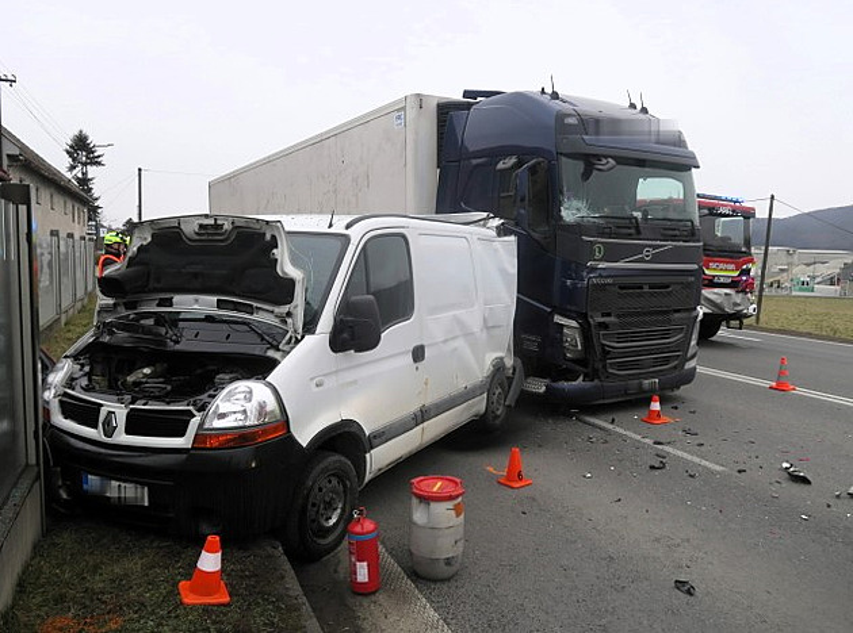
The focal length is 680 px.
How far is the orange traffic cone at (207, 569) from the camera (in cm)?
309.2
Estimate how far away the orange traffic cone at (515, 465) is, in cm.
533.2
